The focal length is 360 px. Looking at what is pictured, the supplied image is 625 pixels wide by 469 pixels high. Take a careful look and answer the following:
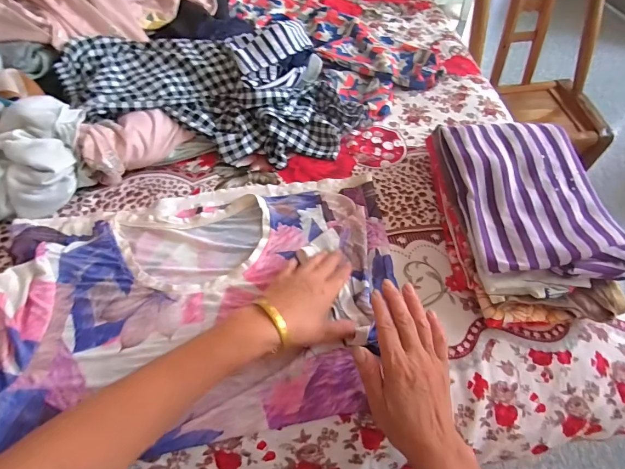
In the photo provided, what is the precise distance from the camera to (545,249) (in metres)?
0.38

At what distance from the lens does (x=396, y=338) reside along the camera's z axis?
33.3 cm

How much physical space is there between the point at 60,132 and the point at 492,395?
0.63 m

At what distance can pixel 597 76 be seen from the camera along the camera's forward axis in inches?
55.35

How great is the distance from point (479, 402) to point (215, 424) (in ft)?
0.89

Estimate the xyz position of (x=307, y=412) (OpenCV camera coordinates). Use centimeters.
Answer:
(-0.4, 17.8, 36.4)

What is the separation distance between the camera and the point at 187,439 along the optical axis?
0.36 m

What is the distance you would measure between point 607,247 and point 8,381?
0.64 m

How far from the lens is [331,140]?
0.58 metres

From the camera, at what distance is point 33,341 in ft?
1.35

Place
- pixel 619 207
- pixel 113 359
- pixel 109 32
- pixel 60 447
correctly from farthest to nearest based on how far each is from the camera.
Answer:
pixel 619 207, pixel 109 32, pixel 113 359, pixel 60 447

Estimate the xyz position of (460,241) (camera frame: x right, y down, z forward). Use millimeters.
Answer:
(193, 9, 449)

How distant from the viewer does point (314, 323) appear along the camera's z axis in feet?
1.20

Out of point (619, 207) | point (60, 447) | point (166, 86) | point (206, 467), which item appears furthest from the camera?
point (619, 207)

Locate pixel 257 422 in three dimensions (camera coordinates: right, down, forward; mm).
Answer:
(-53, 186, 363)

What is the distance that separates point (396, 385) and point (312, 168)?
0.35 meters

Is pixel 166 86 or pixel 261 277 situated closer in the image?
pixel 261 277

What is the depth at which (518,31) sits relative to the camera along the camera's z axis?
0.87m

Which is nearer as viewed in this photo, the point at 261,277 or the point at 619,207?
the point at 261,277

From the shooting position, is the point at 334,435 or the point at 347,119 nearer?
the point at 334,435

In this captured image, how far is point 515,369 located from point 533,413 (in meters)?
0.05

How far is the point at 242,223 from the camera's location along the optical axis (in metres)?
0.50

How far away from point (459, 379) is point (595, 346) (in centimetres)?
16.6
